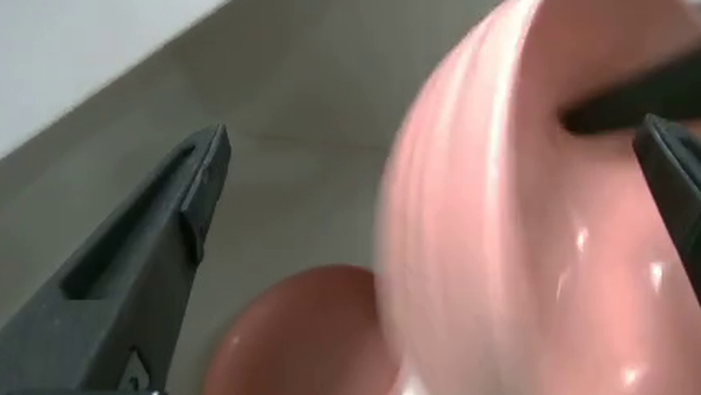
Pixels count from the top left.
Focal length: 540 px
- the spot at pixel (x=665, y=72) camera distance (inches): 6.2
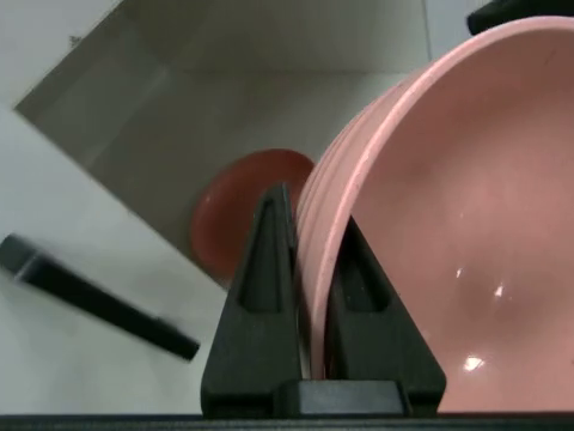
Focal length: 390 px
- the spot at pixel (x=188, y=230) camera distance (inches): 19.4
